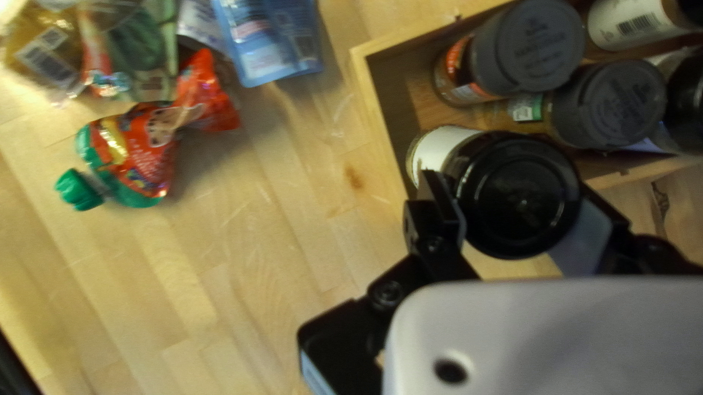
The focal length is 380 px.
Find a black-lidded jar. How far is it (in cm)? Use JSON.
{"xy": [520, 196], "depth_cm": 13.1}
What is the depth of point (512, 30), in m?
0.17
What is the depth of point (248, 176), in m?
0.30
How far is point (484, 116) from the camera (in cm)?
28.9
